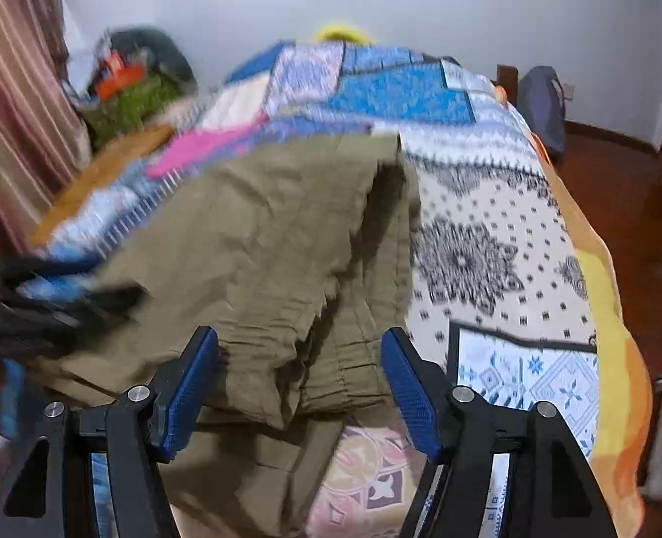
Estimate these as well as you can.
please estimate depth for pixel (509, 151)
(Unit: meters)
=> 0.310 m.
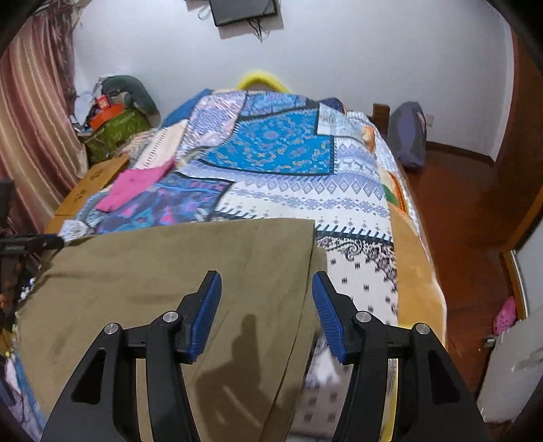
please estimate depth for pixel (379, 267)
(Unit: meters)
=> 0.197 m.
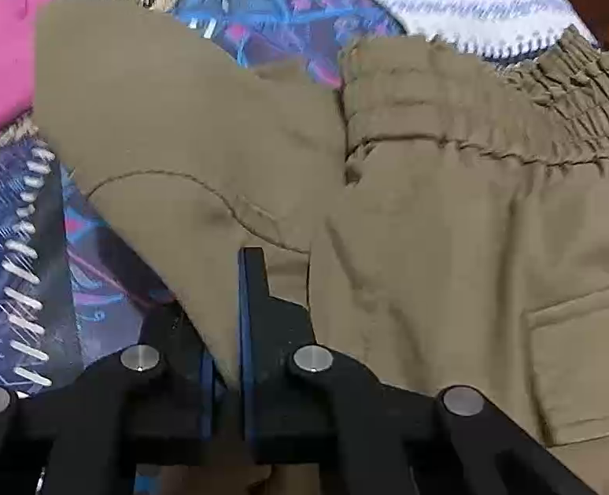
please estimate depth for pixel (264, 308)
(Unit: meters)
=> 0.088 m.
